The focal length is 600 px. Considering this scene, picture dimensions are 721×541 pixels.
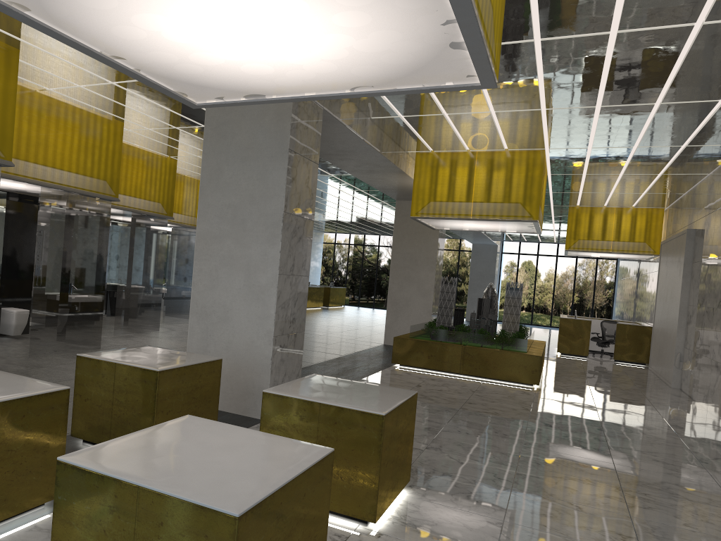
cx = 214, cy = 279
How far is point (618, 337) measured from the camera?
22.7 m

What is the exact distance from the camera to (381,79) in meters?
5.21

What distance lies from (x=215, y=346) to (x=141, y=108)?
21.6 feet

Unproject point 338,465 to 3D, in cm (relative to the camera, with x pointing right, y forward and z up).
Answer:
(121, 591, -182)

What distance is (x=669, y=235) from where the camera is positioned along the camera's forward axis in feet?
69.7

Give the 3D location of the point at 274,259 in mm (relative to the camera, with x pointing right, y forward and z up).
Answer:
(961, 9650, 322)

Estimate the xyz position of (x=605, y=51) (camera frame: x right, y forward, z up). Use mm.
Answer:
(5539, 8500, 3232)

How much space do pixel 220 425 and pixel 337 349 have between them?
15.4 m

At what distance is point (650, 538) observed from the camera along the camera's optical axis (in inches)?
243

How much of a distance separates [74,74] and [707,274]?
16.0 meters

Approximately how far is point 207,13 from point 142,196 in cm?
1509

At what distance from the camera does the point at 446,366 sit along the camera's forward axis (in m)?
16.1

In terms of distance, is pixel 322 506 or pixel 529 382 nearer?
pixel 322 506

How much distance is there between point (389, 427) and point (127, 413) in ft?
10.0

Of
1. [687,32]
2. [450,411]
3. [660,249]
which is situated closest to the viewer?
[687,32]

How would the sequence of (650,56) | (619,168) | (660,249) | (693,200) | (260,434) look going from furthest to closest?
(660,249)
(693,200)
(619,168)
(650,56)
(260,434)

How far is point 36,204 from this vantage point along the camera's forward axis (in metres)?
17.2

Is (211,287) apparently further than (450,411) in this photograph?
No

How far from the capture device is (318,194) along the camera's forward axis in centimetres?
2634

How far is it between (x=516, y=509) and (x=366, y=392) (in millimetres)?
2103

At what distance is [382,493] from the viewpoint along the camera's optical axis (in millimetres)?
5874

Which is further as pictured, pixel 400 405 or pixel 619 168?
pixel 619 168

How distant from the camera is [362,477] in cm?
579
